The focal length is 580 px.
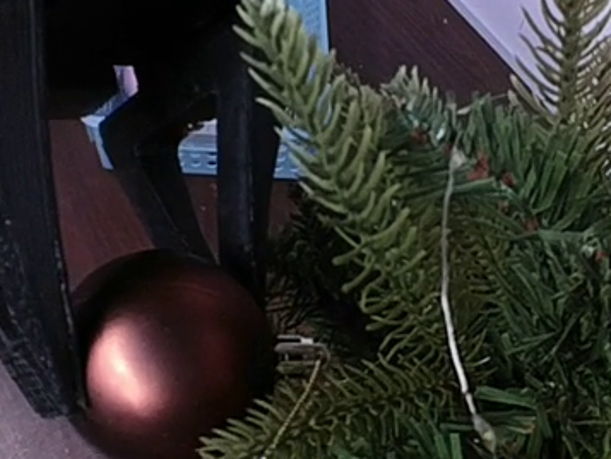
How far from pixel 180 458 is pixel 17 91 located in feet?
0.23

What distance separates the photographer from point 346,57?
0.63 meters

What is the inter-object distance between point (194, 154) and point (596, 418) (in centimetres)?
42.3

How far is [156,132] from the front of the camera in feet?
0.51

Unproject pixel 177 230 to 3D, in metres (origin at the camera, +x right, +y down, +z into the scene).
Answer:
(-0.035, 0.000, 0.155)

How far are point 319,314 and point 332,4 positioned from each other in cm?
59.1

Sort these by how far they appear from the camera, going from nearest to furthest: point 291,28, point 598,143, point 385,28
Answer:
point 291,28 → point 598,143 → point 385,28

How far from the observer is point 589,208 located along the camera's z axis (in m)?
0.11

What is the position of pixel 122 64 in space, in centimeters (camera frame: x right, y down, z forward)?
(-4.9, -4.3, 14.6)

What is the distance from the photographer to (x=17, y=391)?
0.41 metres

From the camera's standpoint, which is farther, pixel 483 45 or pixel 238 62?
pixel 483 45

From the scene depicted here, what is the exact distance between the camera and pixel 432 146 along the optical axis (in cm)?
11.3

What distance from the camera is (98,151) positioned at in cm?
52.0

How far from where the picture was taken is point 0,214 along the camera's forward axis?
86 millimetres

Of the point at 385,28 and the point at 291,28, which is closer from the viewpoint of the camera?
the point at 291,28

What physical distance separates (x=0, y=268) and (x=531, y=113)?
107mm

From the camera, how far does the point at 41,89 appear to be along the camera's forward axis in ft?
0.29
